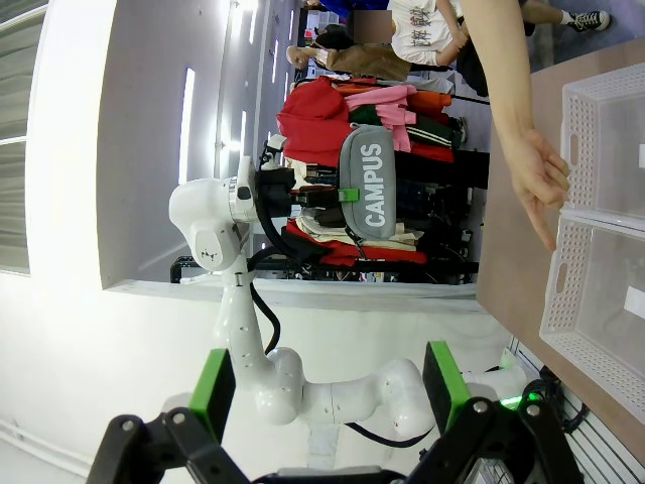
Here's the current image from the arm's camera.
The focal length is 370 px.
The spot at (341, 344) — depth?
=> 1.90 meters
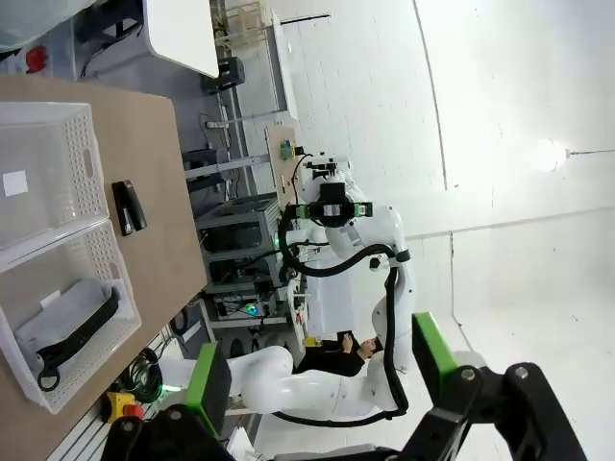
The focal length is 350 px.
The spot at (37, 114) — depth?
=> 0.41 meters
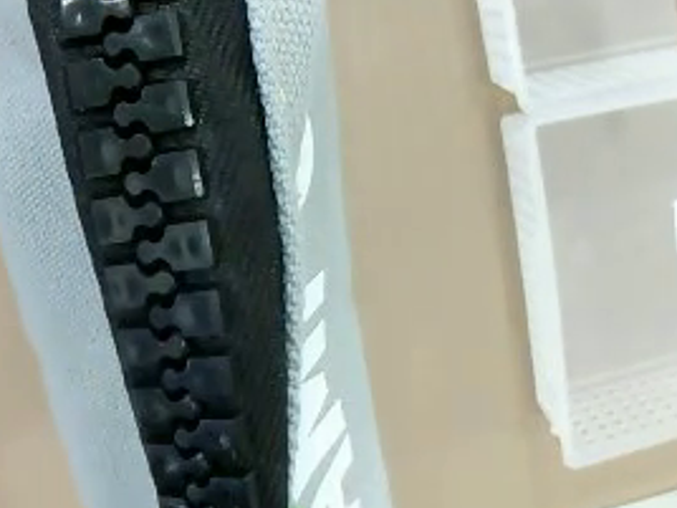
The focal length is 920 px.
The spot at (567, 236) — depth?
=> 0.57 meters
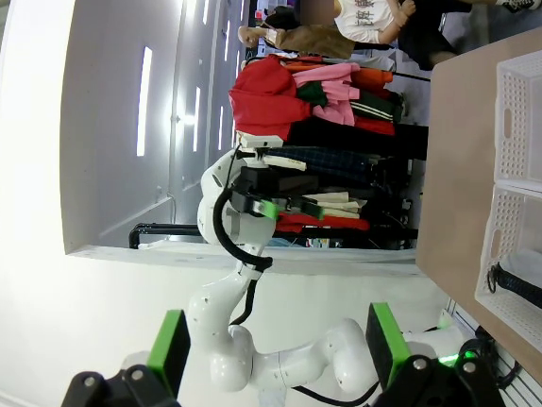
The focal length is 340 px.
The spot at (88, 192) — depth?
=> 2.13 meters
